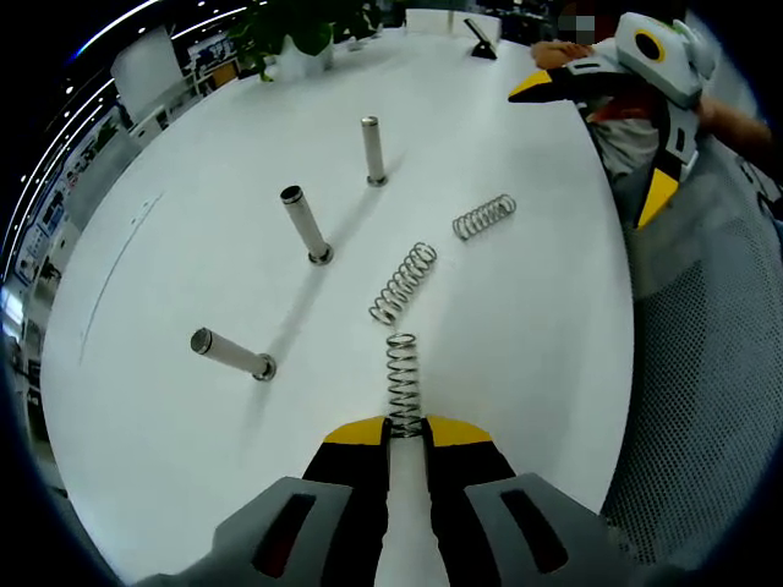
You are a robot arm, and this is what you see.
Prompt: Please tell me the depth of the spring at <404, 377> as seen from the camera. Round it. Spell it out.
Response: Thirteen centimetres.

